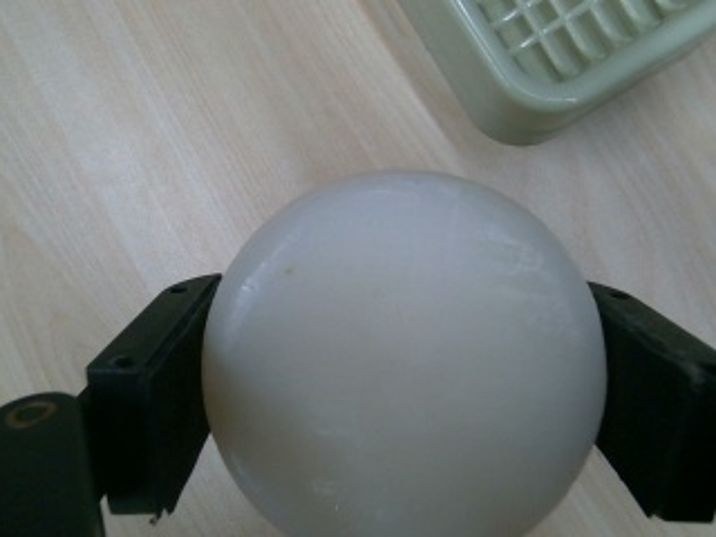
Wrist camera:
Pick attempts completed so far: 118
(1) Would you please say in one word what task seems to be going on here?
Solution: Grasping
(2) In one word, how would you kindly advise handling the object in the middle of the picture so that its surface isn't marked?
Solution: Gently
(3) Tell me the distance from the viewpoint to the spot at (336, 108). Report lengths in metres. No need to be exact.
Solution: 0.17
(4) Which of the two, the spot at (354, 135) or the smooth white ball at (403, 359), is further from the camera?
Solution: spot at (354, 135)
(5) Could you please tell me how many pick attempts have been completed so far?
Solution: 118 pick attempts
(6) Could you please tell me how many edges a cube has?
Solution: A cube has twelve edges.
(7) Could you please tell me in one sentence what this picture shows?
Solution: A smooth, whitish round object sits between two black gripper fingers above a light wood-grain surface, with part of a pale green item with a grid pattern at the top right.
